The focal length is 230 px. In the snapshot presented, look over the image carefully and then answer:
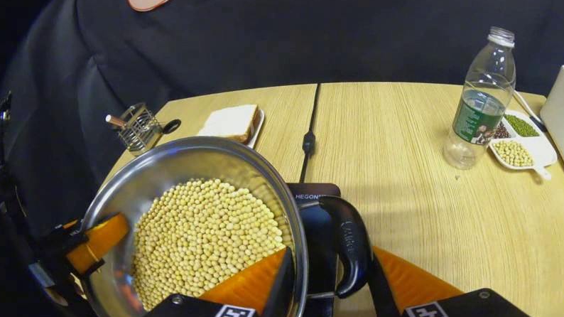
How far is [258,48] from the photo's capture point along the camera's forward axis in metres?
0.50

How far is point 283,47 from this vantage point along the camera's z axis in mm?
486

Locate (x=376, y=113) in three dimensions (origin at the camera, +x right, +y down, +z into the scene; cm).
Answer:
(16.8, -9.4, 37.8)

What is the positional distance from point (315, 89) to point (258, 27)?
0.22m

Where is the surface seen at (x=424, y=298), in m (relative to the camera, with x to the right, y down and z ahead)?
(0.058, 0.071, 0.067)

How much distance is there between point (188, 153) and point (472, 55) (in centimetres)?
62.1

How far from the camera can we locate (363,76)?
19.47 inches

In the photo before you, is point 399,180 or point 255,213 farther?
point 399,180

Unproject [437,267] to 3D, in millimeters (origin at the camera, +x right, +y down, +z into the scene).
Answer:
(154, 133, 169)

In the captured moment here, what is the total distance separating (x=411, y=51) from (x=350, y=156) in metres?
0.35

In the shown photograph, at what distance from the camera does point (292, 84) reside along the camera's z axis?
22.19 inches

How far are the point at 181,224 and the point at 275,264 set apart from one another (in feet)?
0.48

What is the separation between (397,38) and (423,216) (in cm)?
42.8

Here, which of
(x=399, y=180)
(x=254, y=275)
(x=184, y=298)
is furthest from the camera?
(x=399, y=180)

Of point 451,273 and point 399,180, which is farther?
point 399,180

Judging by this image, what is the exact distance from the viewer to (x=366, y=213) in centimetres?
24.6

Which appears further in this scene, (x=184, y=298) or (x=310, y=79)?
(x=310, y=79)

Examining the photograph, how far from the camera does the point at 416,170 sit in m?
0.27

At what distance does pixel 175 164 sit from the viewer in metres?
0.24

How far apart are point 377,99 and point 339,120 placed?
11.1 centimetres

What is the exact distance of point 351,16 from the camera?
0.38m

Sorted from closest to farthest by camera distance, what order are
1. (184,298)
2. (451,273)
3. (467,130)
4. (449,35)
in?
(184,298)
(451,273)
(467,130)
(449,35)

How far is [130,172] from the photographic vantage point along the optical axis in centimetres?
23.1
